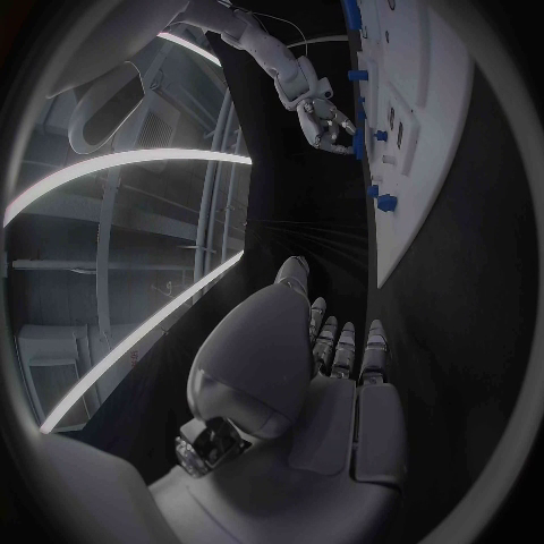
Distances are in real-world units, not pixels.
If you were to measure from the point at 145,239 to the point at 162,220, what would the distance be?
33.5cm

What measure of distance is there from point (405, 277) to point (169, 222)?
2.46 m

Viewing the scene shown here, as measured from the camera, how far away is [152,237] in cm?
180.1

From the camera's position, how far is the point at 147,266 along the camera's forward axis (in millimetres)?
1777

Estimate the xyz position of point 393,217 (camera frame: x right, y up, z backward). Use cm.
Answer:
(12.1, 4.6, -12.7)

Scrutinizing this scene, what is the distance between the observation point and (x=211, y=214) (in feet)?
7.95

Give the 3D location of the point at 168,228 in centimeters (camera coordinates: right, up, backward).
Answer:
(-150.9, 50.9, -187.6)

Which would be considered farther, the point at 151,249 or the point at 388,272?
the point at 151,249

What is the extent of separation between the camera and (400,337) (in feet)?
0.33

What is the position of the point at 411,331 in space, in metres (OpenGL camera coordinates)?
(0.097, -0.033, -0.081)

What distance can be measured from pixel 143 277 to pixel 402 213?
105.89 inches

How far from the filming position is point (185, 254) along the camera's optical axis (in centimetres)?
234.3

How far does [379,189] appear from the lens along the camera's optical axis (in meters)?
0.18

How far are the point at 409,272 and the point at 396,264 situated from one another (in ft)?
0.10

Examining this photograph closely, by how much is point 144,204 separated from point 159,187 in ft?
1.01

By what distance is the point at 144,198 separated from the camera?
1.60 metres

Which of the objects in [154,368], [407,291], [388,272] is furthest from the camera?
[154,368]

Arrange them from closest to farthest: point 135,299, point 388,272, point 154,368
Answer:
point 388,272
point 154,368
point 135,299

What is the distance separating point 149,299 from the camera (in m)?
1.93

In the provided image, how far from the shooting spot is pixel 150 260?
5.927 feet

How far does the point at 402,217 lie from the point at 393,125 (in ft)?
0.25
